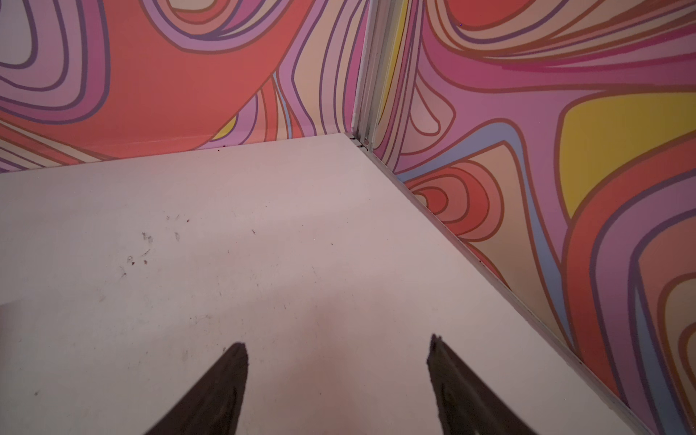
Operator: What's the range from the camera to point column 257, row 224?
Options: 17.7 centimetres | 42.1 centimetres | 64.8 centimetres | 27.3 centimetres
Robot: 27.3 centimetres
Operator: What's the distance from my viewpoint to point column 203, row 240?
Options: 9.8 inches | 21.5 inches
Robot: 9.8 inches
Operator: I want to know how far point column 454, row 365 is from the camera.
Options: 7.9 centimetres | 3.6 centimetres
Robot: 7.9 centimetres
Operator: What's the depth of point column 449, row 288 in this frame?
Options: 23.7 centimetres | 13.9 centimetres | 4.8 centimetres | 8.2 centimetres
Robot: 23.7 centimetres
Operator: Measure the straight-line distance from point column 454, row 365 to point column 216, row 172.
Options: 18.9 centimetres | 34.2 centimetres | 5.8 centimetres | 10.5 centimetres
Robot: 34.2 centimetres
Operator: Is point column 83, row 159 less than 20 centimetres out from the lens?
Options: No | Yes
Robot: No
